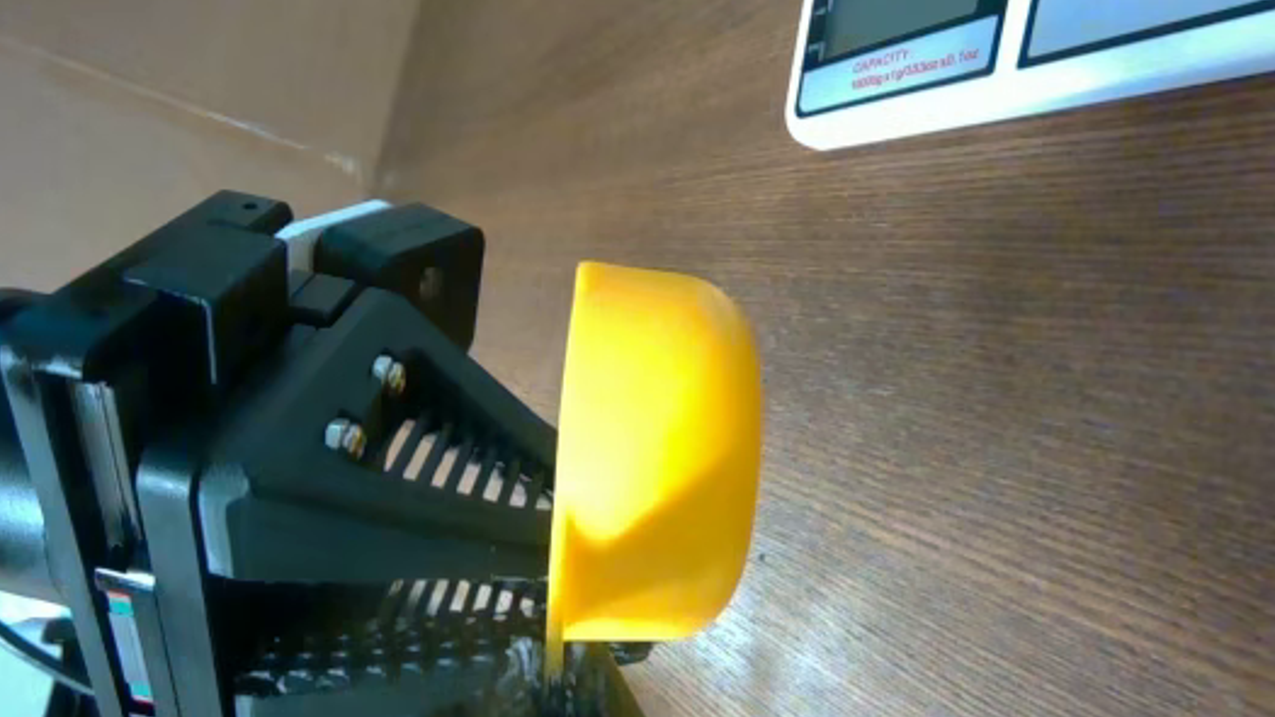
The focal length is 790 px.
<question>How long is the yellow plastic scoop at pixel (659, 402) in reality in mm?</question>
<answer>48 millimetres.</answer>
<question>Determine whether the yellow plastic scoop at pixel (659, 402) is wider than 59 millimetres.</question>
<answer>Nope.</answer>
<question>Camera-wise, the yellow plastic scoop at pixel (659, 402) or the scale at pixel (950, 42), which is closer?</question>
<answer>The yellow plastic scoop.</answer>
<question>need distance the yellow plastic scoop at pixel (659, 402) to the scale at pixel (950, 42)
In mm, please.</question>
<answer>155 millimetres.</answer>
